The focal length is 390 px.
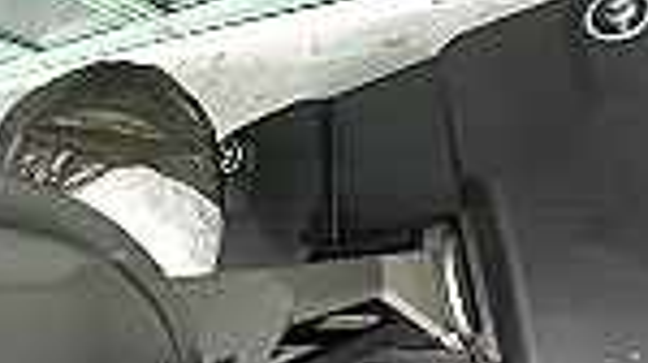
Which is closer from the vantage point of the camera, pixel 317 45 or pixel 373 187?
pixel 373 187

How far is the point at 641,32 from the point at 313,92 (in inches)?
24.85

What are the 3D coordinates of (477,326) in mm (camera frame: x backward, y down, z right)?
(-416, 154, 162)

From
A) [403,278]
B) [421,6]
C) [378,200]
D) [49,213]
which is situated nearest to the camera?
[49,213]

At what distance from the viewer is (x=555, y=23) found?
1.376ft

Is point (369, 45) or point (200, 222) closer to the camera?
point (200, 222)

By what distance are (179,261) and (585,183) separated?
41.4 cm

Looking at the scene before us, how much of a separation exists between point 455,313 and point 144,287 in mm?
347

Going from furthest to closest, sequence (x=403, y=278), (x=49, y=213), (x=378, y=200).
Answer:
(x=378, y=200)
(x=403, y=278)
(x=49, y=213)

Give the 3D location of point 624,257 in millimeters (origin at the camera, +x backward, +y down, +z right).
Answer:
(-377, 72, 283)

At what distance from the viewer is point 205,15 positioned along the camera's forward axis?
115.0cm

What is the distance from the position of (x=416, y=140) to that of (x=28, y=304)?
0.475m

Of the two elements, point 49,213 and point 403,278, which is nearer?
point 49,213

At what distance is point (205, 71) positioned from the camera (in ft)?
3.867

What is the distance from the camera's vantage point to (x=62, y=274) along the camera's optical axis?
0.102 m

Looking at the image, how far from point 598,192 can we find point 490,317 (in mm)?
164

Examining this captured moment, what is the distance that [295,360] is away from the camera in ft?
0.771

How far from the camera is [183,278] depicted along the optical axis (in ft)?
0.569

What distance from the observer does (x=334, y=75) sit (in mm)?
887

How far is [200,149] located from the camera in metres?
0.427

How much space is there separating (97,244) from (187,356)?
0.049 m

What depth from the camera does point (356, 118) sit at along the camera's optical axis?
59.3 centimetres

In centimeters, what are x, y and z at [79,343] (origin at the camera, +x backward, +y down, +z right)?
(-10.0, 4.3, -6.5)
